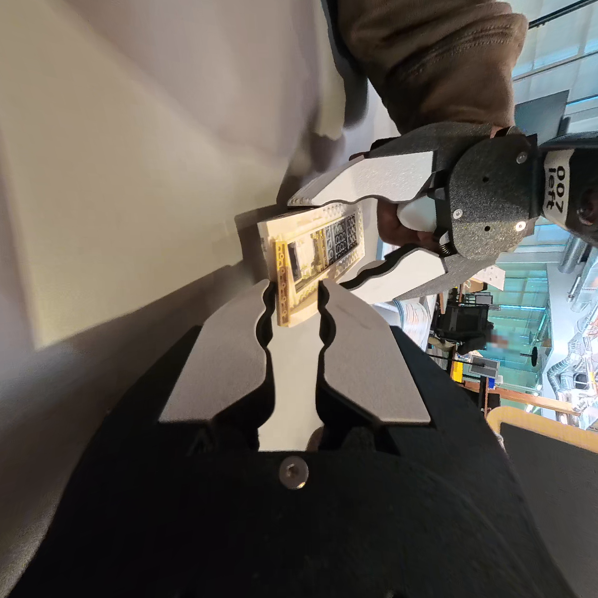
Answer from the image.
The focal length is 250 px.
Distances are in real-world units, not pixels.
| d(the spot at pixel 593,479, the spot at pixel 590,575) | 13.2 cm |
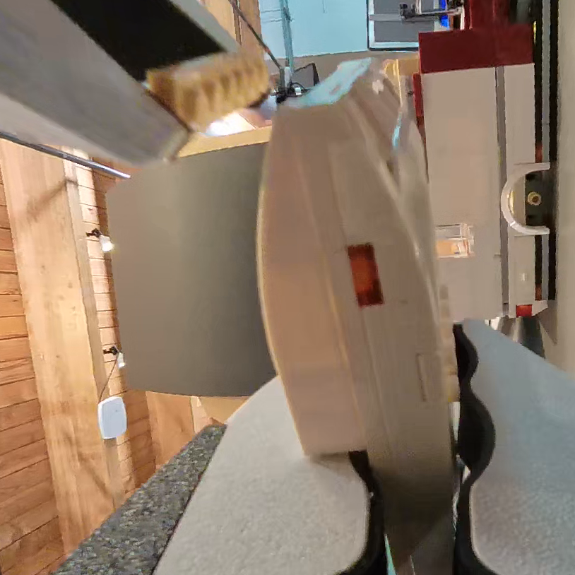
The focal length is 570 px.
| d(the spot at pixel 479,137, the spot at pixel 75,29) | 21.5 cm |
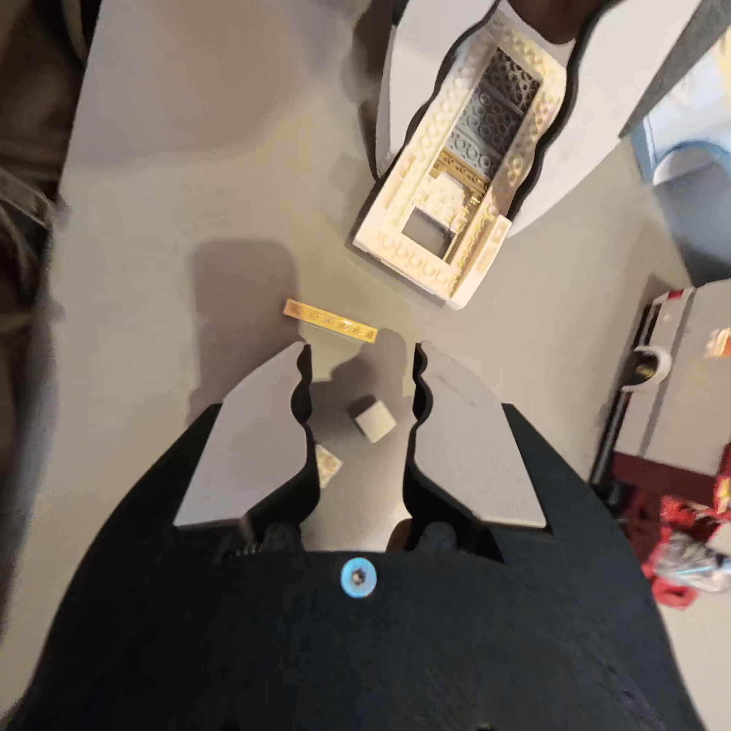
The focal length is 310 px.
| d(the spot at pixel 250,140, the spot at pixel 527,180) | 13.6 cm |
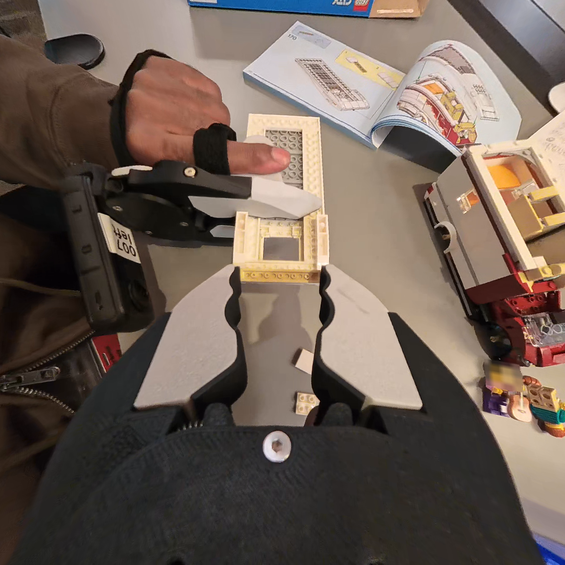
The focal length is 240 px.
| d(the spot at pixel 154,404, the spot at pixel 70,92) | 25.9 cm |
